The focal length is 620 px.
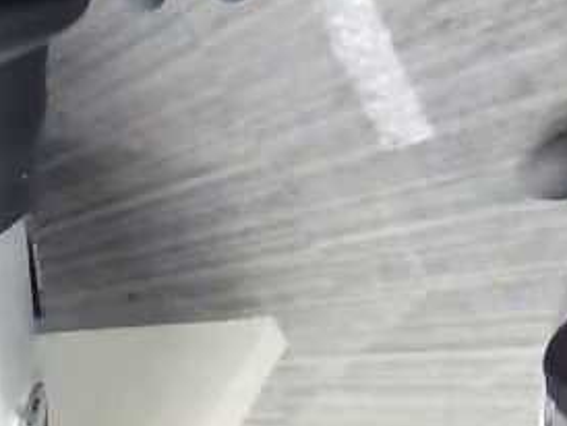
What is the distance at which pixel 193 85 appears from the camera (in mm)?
793

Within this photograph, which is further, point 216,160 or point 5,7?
point 216,160

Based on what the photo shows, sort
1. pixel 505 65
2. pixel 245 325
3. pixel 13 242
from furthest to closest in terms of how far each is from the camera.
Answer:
pixel 245 325 → pixel 505 65 → pixel 13 242

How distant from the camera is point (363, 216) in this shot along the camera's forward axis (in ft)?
2.65

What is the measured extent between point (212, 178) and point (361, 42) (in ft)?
0.96

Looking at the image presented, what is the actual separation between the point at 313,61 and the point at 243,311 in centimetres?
45.0

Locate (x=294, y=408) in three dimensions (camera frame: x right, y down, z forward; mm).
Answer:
(13, 321, 1094)

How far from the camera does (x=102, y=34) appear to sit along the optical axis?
80.3 centimetres

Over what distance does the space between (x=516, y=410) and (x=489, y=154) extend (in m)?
0.36

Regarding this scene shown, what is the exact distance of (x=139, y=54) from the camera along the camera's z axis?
0.80m

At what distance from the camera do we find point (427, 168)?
73.5 cm

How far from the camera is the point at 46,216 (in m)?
1.10

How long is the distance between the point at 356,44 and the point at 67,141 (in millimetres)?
504

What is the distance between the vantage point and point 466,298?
2.673 ft

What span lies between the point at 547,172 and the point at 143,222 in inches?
22.45

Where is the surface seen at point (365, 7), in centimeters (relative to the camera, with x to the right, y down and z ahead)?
(8.0, -20.9, 65.6)

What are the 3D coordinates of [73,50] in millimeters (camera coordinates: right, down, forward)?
(-293, -230, 840)

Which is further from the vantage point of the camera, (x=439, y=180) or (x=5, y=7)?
(x=439, y=180)

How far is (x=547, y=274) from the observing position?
2.469ft

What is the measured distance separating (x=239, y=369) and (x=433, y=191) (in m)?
0.36

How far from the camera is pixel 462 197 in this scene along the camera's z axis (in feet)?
2.42

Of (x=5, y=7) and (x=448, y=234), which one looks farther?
(x=448, y=234)

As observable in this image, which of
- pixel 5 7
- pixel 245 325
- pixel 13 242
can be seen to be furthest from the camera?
pixel 245 325
